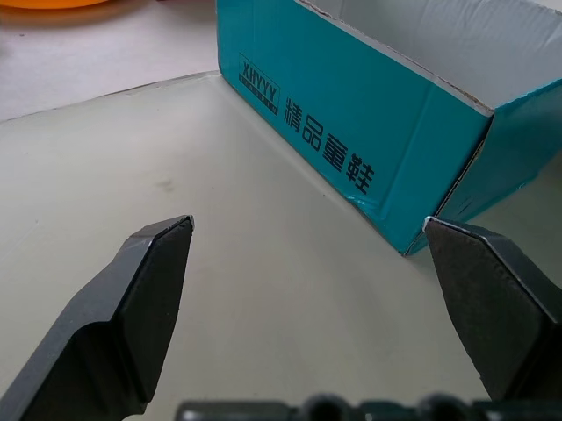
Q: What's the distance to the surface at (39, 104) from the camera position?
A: Approximately 22.1 centimetres
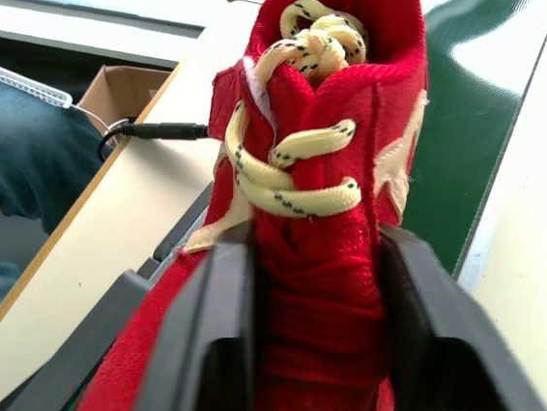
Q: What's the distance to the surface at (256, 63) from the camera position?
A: Approximately 8.3 centimetres
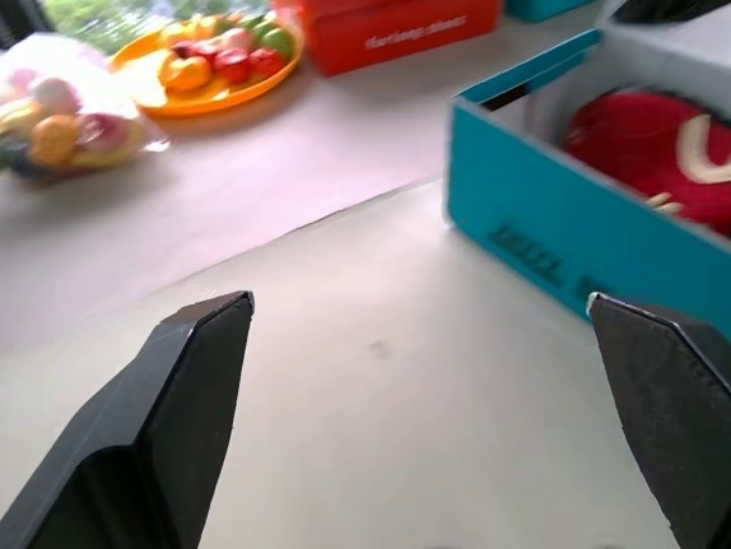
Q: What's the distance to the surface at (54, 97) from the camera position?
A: Approximately 36.2 centimetres
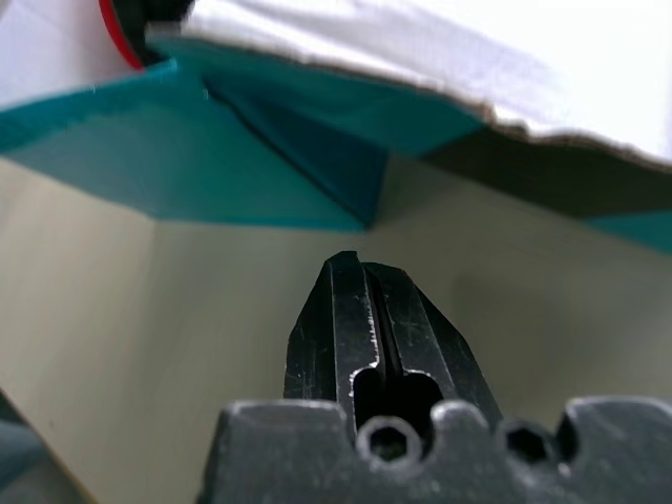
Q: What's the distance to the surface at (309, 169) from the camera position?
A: Approximately 9.8 centimetres
